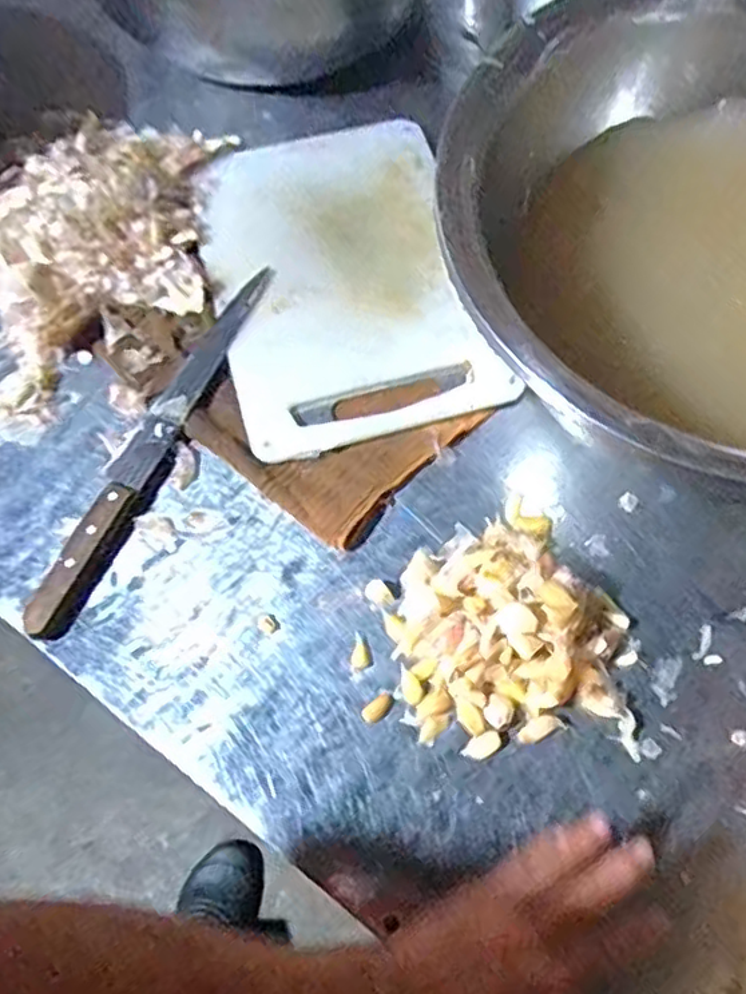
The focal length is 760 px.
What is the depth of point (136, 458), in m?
0.622
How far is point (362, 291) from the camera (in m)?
0.684
